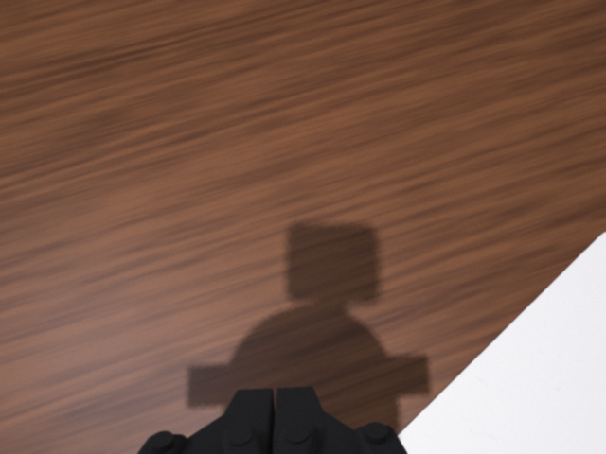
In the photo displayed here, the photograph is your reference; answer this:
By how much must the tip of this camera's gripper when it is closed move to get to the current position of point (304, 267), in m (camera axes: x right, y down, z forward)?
(0.007, -0.023, 0.156)

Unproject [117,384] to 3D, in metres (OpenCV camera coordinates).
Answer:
(-0.093, 0.079, 0.248)

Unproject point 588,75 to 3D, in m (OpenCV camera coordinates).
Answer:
(0.185, -0.098, 0.321)

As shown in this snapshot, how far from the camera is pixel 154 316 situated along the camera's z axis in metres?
0.26

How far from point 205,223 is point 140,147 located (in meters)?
0.07

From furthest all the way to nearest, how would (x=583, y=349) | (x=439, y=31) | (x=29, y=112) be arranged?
(x=439, y=31), (x=29, y=112), (x=583, y=349)

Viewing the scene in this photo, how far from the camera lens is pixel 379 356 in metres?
0.25

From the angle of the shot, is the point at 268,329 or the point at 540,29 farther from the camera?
the point at 540,29

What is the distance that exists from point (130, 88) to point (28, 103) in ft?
0.21

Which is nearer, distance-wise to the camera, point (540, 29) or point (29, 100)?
point (29, 100)

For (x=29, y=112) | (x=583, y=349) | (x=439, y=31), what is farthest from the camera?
(x=439, y=31)

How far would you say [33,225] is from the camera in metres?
0.28

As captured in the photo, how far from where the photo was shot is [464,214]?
28.4 centimetres

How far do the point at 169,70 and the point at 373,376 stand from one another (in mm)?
227

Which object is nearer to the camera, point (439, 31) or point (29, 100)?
point (29, 100)

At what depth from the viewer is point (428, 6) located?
34.3 centimetres

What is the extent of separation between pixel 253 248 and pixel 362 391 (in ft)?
0.31

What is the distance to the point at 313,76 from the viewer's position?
0.32 meters

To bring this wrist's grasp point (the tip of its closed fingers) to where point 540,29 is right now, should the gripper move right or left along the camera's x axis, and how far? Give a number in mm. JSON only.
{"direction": "right", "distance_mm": 166}

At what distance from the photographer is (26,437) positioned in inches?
9.41

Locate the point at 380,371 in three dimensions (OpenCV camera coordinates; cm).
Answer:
(3.9, 7.3, 25.1)

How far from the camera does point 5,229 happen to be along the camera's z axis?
28.0 cm

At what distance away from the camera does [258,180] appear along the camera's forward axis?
29.2 centimetres

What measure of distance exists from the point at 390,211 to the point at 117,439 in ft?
0.60

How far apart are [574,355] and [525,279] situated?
0.04 metres

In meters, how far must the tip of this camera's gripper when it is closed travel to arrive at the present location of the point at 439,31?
0.30
